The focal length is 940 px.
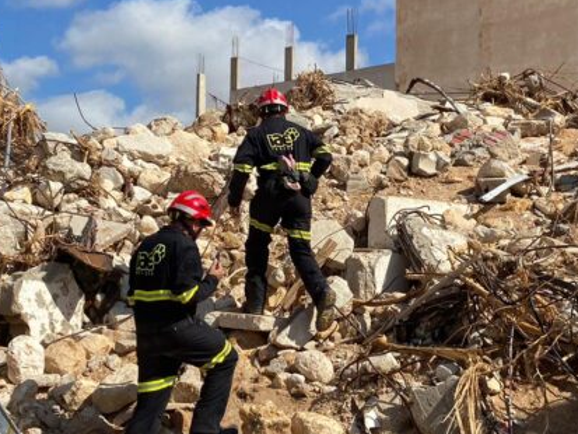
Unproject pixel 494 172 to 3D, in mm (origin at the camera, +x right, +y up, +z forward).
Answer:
(1694, 363, 7609)

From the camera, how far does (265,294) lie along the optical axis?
5.69m

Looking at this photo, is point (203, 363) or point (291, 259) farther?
point (291, 259)

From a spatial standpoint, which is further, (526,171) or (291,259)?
(526,171)

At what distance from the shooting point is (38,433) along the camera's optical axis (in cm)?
479

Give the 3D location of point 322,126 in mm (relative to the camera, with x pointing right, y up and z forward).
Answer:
(370, 982, 10196)

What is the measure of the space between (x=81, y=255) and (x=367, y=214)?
205 centimetres

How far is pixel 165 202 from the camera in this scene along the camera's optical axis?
25.5ft

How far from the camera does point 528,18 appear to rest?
19084 millimetres

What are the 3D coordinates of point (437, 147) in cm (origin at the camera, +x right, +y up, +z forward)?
(145, 68, 907)

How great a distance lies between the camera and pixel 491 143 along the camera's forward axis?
9.07m

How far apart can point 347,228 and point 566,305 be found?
2485 mm

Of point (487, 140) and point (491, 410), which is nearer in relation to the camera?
point (491, 410)

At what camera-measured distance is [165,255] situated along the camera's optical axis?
13.9 feet

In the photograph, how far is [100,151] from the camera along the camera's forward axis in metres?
8.47

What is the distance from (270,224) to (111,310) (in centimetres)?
132

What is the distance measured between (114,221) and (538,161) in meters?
3.98

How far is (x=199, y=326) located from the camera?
4284mm

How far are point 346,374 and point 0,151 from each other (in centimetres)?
519

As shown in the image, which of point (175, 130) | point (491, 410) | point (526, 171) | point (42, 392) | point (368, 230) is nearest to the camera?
point (491, 410)

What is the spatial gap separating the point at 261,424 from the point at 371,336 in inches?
37.6

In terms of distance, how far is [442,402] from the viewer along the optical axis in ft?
14.0

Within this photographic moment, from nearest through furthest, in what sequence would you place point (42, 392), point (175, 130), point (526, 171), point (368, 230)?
point (42, 392) < point (368, 230) < point (526, 171) < point (175, 130)
